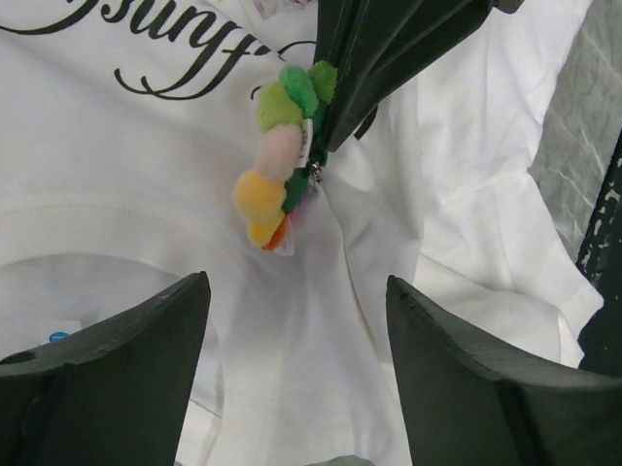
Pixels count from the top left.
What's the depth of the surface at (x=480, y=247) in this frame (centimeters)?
It's about 22.3 centimeters away.

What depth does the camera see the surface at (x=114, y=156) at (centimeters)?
Roughly 18.3 centimeters from the viewpoint.

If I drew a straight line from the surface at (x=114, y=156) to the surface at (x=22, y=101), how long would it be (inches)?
Around 1.6 inches.

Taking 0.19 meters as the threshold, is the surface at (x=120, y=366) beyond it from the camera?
No

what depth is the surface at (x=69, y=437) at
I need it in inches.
Looks like 2.6 inches.

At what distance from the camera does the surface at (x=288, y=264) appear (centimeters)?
Roughly 20.5 centimeters from the viewpoint.

